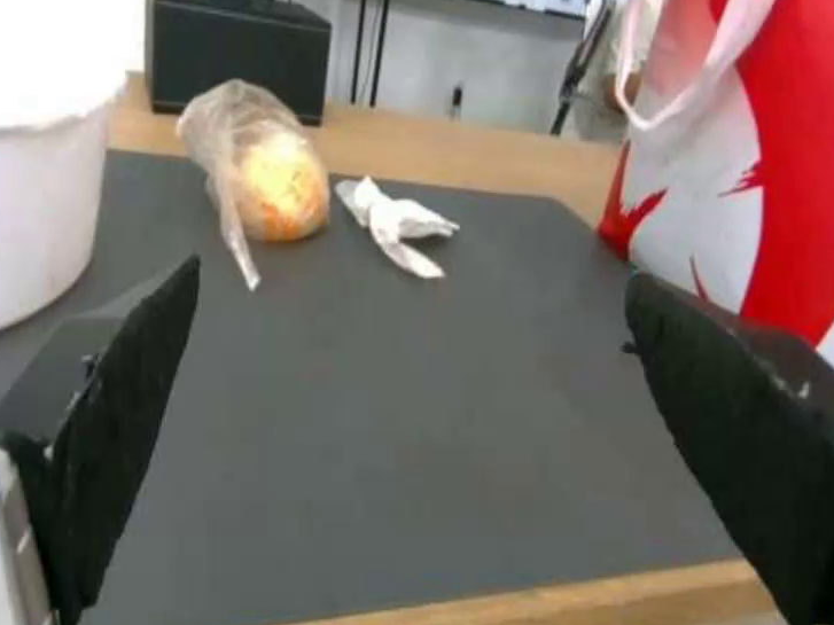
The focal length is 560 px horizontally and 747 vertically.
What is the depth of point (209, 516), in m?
0.221
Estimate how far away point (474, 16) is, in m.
3.381
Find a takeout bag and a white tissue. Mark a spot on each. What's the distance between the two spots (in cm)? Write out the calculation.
Takeout bag: pixel (764, 193), depth ≈ 35.6 cm
White tissue: pixel (396, 221), depth ≈ 43.2 cm
Difference in the image plane ≈ 23.4 cm
Depth difference = 43.2 − 35.6 = 7.6 cm
Distance = √(difference in the image plane² + depth difference²) = √(23.4² + 7.6²) = 24.6 cm
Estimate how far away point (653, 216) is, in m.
0.478
